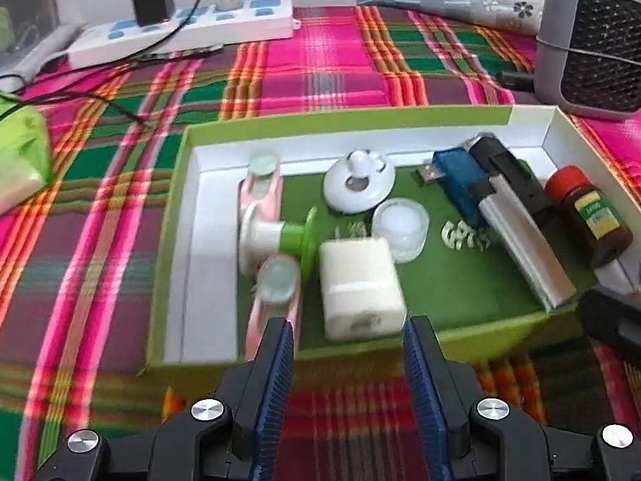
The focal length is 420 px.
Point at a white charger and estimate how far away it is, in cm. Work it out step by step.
Position in the image: (359, 282)
Edges: (322, 292), (400, 285)
Size in the image = √((400 - 322)² + (292 - 285)²) = 78 px
True size ≈ 3.2 cm
Distance = focal length · true size / size in the image = 420 · 3.2 / 78 = 17.2 cm
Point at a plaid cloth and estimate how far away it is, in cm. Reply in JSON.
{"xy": [10, 337], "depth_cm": 16.4}
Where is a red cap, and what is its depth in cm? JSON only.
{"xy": [571, 177], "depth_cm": 21.2}
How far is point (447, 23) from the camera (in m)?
0.449
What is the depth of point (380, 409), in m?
0.156
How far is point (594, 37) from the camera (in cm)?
25.6
